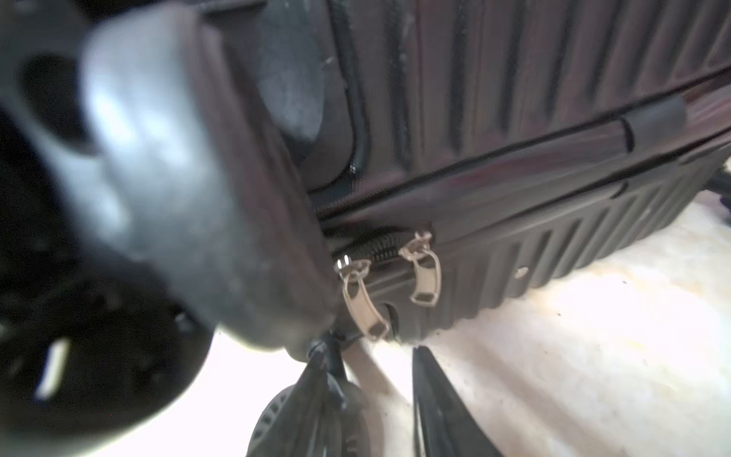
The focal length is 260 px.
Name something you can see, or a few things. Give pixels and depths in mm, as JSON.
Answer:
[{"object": "zippers", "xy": [381, 247], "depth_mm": 98}]

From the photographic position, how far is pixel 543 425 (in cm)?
14.7

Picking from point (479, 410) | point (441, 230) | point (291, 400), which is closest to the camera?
point (291, 400)

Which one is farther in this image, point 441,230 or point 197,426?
point 197,426

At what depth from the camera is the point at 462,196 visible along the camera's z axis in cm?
9.5

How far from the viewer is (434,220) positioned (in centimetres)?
9.9

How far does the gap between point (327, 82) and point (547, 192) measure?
97 millimetres

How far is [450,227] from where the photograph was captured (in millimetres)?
105

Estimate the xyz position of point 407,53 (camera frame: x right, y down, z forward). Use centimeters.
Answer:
(1.1, -4.2, 6.7)

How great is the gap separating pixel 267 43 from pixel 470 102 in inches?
2.33

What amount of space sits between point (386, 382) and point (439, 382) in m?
0.117

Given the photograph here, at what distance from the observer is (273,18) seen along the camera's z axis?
0.205 feet

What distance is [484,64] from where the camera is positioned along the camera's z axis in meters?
0.073

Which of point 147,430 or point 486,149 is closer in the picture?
point 486,149

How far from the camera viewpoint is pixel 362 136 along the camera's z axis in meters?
0.078

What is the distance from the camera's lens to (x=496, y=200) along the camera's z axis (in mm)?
102

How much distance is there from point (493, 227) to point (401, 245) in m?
0.047

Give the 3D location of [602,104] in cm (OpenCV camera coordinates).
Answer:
(8.3, -4.0, 9.0)
